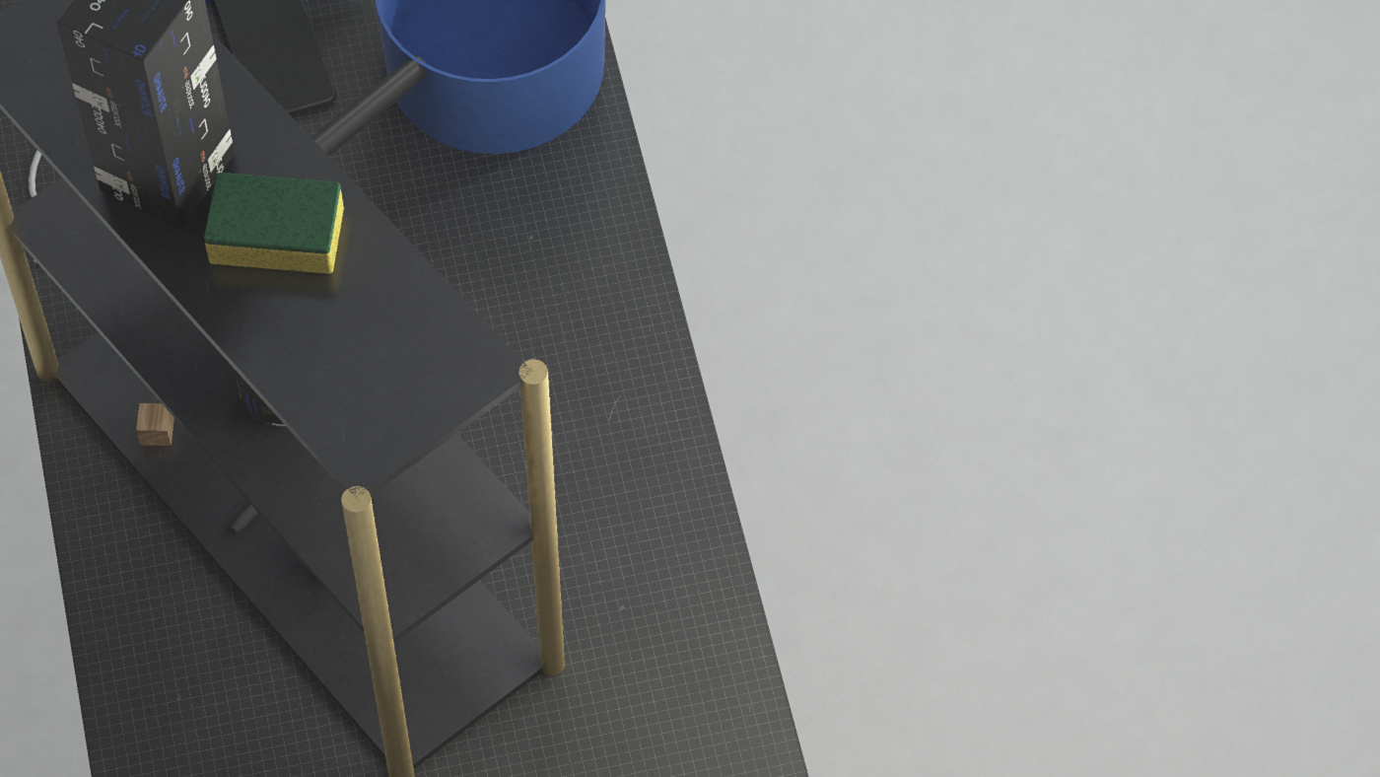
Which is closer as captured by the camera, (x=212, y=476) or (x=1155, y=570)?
(x=212, y=476)

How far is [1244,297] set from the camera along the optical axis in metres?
3.96

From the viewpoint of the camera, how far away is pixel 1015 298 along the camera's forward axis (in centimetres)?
395.2

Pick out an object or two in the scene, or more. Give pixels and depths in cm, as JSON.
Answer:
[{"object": "sponge", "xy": [274, 223], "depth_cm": 242.1}]

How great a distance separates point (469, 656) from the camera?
2.81 meters

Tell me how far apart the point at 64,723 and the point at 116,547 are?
871 millimetres

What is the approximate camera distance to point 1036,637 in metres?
3.74

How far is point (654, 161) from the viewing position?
4041 millimetres

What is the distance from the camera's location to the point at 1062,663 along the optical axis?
146.74 inches

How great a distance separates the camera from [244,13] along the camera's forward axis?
3.12 m

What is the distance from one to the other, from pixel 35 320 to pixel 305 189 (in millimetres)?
508

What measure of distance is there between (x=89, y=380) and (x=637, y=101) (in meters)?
1.27

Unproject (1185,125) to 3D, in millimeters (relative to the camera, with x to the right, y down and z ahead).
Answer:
(579, -307, 4070)

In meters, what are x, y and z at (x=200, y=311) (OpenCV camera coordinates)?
(-0.341, -0.054, 2.424)

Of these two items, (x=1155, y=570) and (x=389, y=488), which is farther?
(x=1155, y=570)

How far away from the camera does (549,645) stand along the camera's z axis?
2761 millimetres

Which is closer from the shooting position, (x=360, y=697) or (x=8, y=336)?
(x=360, y=697)

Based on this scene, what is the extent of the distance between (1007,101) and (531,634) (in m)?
1.46
